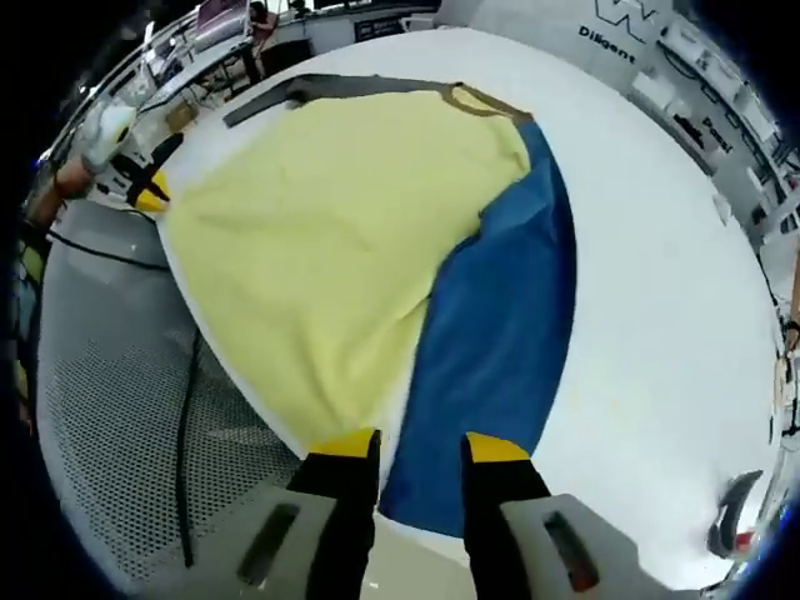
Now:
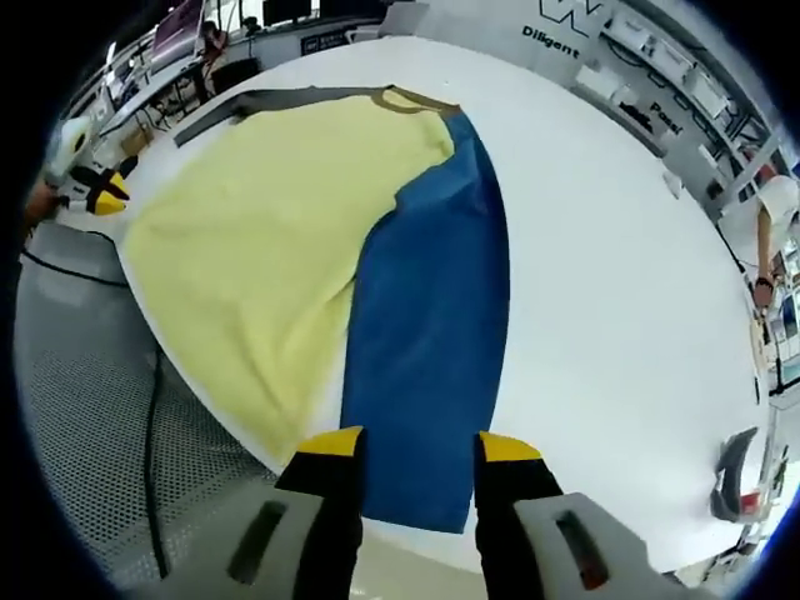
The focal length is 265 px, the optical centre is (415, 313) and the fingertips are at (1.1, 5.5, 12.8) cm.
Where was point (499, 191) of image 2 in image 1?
[571, 215]
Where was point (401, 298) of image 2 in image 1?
[473, 321]
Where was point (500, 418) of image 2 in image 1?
[546, 439]
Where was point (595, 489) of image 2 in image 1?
[608, 508]
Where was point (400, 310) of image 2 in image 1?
[470, 333]
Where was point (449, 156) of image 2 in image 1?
[525, 173]
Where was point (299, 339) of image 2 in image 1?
[366, 355]
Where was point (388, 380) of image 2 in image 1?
[450, 399]
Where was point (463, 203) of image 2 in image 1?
[538, 227]
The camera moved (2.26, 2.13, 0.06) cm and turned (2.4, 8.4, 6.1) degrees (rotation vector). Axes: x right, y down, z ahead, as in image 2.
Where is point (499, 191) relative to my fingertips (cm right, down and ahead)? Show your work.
Match in image 1: (571, 215)
Lens distortion: too large to triangulate
Depth ≈ 22.7 cm
Right of the camera ≈ 8.1 cm
Down from the camera ≈ -11.7 cm
Offset = (right, down, depth) - fingertips = (8.1, -11.7, 22.7) - (1.1, 5.5, 12.8) = (7.0, -17.2, 9.9) cm
Between the fingers? no
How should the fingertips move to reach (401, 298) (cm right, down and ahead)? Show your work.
Match in image 1: (473, 321)
Lens distortion: small
Corrected for the turn = (473, 321) rotated by (-2.4, -8.4, -6.1) degrees = (434, 328)
Parallax in x = 434 - 401 = 33 px
Pixels from centre = 434 - 415 = 19 px
Depth = (focal length × move right - pixels from centre × move ahead) / parallax = (265 × 2.26 - 19 × 0.06) / 33 = (598.9 - 1.14) / 33 = 597.76 / 33 = 18.1 cm
Right of the camera = (x - centre x) × depth / focal length = (401 - 415) × 18.1 / 265 = -1.0 cm
Down from the camera = (y - centre y) × depth / focal length = (298 - 313) × 18.1 / 265 = -1.0 cm
Offset = (right, down, depth) - fingertips = (-1.0, -1.0, 18.1) - (1.1, 5.5, 12.8) = (-2.1, -6.5, 5.3) cm
Between the fingers? no
